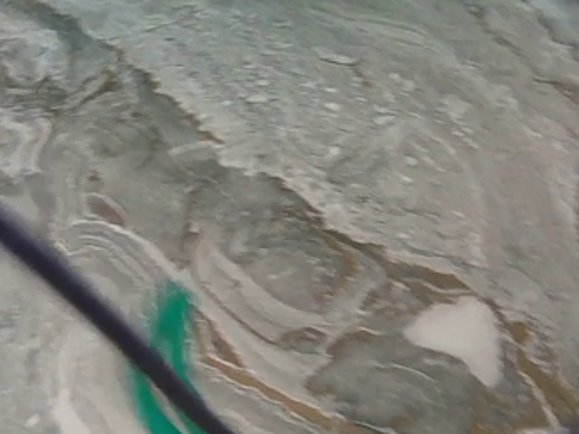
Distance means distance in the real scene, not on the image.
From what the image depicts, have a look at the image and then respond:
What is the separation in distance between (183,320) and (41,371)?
3.1 centimetres

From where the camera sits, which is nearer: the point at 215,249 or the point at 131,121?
the point at 215,249

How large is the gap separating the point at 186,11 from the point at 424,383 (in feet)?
0.53

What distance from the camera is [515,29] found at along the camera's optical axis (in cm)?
20.9

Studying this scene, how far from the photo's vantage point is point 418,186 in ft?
0.55

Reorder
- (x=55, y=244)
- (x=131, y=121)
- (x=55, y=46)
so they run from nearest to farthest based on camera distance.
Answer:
(x=55, y=244) < (x=131, y=121) < (x=55, y=46)

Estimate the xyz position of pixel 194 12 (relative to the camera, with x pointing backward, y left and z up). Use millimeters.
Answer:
(-234, 32, 70)

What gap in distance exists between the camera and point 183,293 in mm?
154

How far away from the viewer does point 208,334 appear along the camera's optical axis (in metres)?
0.14

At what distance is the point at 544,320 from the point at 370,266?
4.0cm

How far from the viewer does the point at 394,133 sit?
182 millimetres

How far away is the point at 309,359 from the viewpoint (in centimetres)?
13.8

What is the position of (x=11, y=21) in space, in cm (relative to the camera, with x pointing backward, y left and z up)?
(-24.2, 9.7, 6.8)

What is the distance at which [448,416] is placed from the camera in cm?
12.6

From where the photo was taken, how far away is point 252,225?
16.5 centimetres

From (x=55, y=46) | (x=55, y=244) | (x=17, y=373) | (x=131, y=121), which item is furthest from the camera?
(x=55, y=46)

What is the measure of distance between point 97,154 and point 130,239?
35 millimetres

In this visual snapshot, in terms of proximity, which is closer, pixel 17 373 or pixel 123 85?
pixel 17 373

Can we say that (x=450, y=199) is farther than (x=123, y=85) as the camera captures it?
No

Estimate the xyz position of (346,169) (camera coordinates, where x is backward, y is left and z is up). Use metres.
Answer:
(-0.175, -0.015, 0.012)

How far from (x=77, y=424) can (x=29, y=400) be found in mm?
13

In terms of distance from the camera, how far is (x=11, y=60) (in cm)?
22.5

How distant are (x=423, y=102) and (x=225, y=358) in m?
0.10
